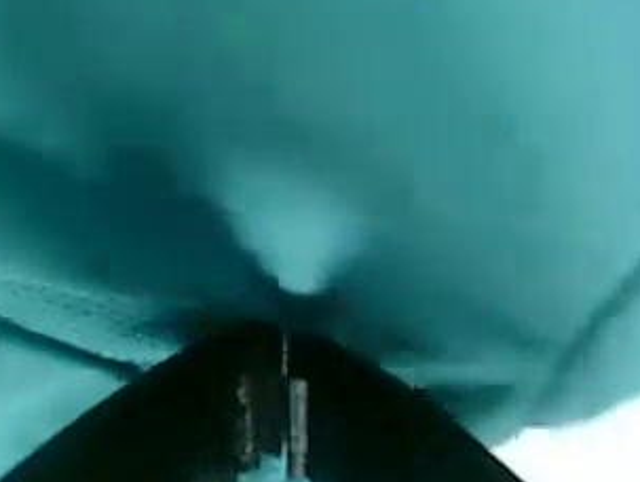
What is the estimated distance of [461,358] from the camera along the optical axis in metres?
0.123

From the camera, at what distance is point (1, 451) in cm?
15.2

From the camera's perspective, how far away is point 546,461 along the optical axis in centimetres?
12.5

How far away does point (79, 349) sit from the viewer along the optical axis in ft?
0.457

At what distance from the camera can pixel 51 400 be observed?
0.474ft

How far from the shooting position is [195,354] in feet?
0.410

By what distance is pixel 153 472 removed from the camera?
0.102m
